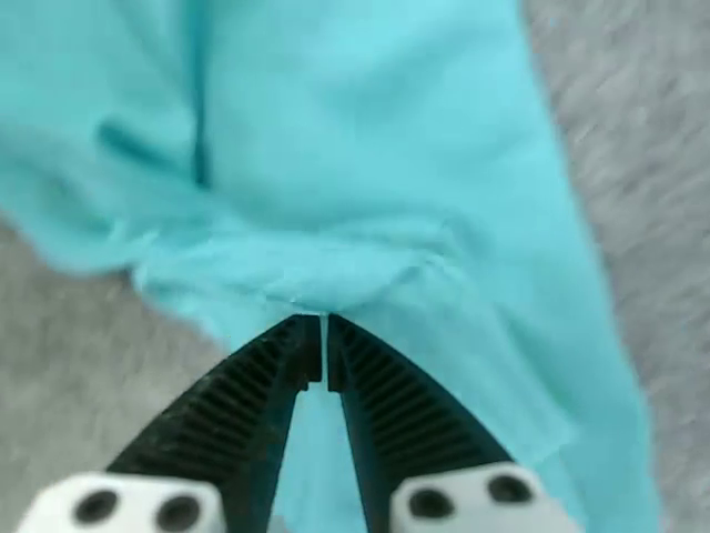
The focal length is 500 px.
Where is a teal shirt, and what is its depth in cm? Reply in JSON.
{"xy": [366, 167], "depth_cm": 13.3}
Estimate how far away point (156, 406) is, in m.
0.172
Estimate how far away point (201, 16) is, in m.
0.121
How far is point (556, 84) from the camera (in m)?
0.131
